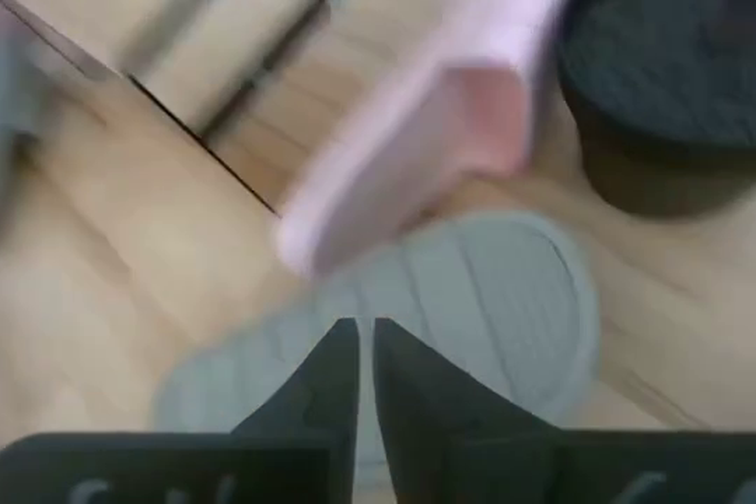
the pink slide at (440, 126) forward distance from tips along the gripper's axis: 153 millimeters
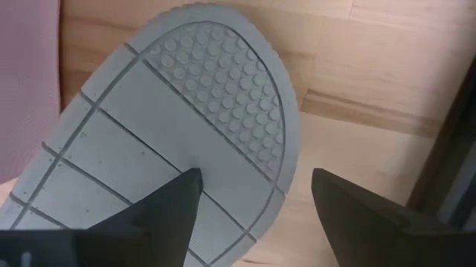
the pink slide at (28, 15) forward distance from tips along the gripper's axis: 37 millimeters
